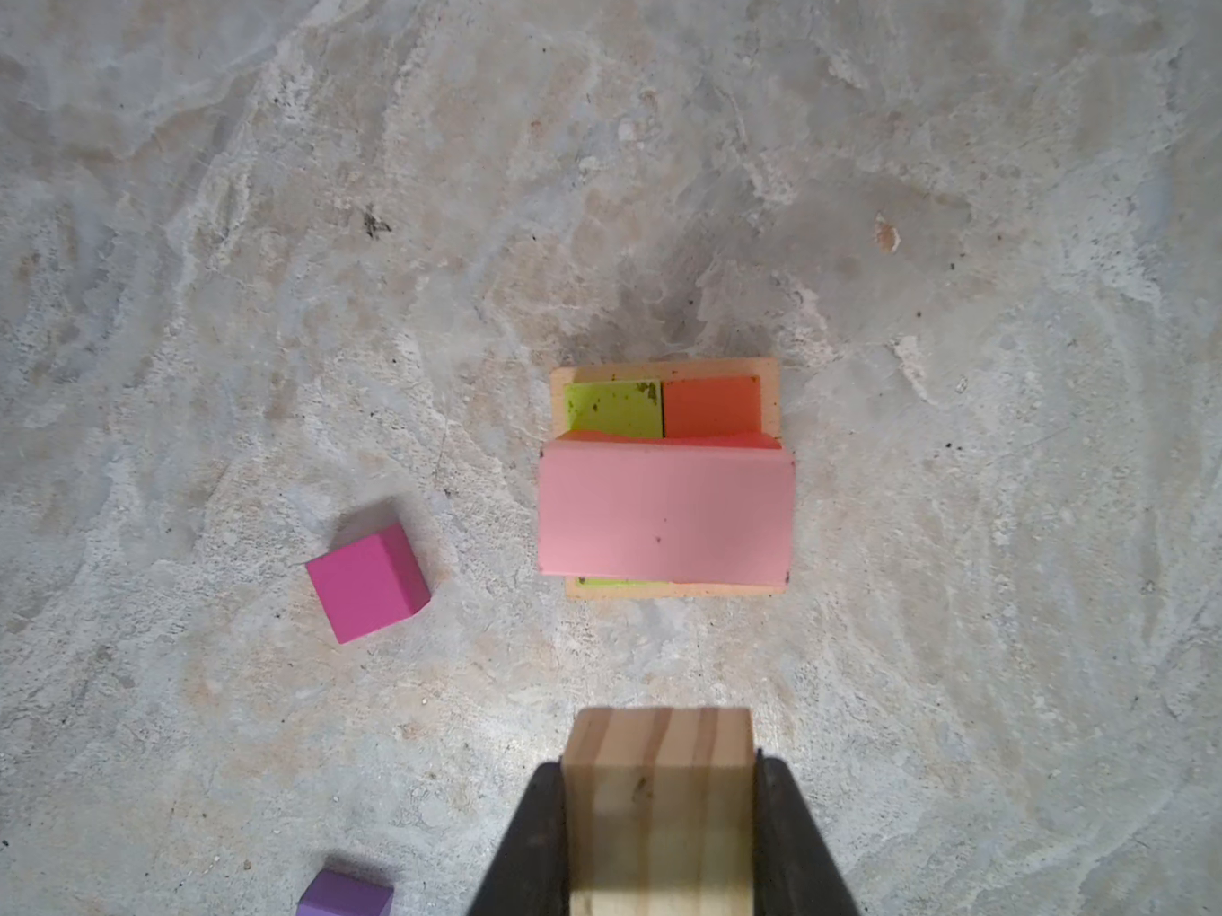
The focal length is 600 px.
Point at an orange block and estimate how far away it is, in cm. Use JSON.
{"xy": [716, 404], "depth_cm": 18.3}
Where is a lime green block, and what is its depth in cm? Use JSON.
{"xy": [615, 408], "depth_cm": 18.4}
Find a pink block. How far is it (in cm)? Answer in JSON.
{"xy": [369, 584], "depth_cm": 20.9}
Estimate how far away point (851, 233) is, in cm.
20.5
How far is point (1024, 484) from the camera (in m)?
0.212
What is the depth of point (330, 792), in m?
0.235
